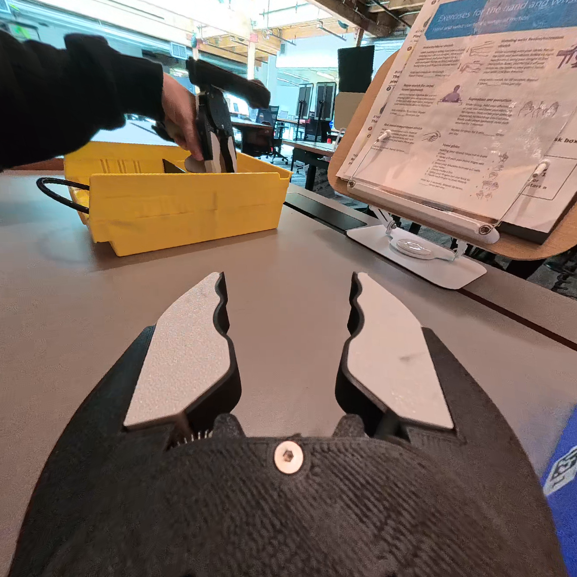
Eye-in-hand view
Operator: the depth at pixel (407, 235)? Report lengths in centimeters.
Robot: 52.0cm
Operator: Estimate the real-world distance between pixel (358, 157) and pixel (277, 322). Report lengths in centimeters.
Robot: 30.7cm
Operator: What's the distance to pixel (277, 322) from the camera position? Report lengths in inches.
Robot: 10.1in
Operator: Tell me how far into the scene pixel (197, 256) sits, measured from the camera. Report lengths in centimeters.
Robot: 34.2cm
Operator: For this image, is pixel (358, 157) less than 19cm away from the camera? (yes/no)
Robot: no
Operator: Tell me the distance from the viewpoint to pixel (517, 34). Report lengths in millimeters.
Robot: 294mm
